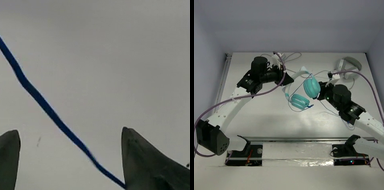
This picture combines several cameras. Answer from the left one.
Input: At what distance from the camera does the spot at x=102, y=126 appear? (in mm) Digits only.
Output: 372
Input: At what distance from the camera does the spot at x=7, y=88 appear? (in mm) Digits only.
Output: 448
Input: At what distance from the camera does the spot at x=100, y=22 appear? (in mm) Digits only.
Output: 432
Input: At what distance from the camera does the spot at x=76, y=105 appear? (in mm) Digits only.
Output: 395
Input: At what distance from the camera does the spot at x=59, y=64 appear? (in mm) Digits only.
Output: 430
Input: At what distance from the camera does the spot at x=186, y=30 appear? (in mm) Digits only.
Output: 380
